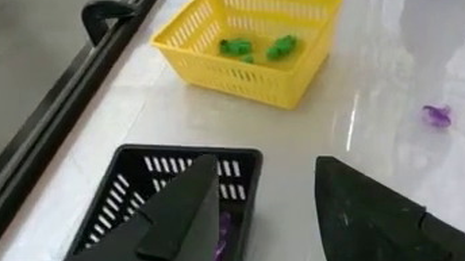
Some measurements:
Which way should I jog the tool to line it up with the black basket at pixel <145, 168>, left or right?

Confirmed: left.

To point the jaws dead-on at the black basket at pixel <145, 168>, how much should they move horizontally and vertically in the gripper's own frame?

The gripper should go 2.9 in left and 4.2 in down.

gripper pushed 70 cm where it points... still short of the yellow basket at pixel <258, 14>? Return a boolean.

false

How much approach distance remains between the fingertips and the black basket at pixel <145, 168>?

About 7.8 in, forward only.

